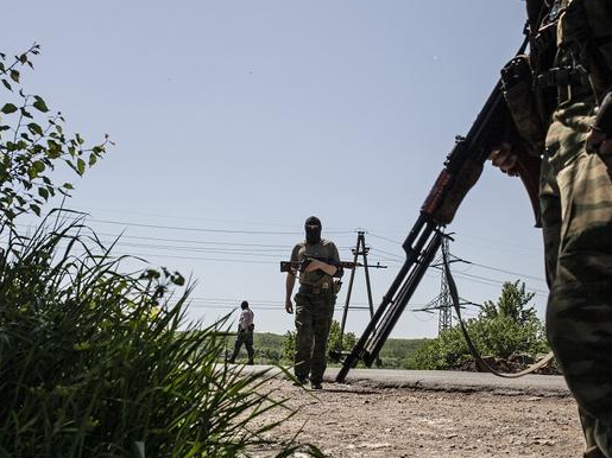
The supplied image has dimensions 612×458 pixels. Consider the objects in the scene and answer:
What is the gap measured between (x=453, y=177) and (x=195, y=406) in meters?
1.50

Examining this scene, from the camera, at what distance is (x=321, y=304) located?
842cm

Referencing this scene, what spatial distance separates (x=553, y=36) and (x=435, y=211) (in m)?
0.95

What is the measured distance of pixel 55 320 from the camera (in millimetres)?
1949

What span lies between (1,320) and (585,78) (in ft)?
5.29

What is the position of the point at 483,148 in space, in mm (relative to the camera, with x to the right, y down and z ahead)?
(675, -305, 2753)

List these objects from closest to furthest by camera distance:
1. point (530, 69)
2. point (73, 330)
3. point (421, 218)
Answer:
point (73, 330) < point (530, 69) < point (421, 218)

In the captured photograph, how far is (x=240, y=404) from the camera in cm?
204

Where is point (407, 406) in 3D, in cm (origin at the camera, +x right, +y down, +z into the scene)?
(83, 146, 592)

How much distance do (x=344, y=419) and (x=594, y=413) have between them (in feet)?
11.6

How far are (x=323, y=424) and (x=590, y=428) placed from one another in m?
2.89

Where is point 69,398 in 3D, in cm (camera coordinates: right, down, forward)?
(-47, 34, 144)

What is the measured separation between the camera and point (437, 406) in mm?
5971

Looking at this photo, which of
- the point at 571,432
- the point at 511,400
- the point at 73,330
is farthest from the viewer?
the point at 511,400

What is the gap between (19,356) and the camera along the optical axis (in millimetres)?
1714

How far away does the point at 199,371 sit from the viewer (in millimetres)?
2020

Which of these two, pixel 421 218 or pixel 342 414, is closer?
pixel 421 218

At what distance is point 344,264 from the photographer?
902 cm

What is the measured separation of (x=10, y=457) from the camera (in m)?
1.28

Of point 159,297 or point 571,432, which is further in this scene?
point 571,432

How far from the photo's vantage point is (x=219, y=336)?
7.21 feet

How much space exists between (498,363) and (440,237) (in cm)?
1044

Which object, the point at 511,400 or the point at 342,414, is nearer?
the point at 342,414
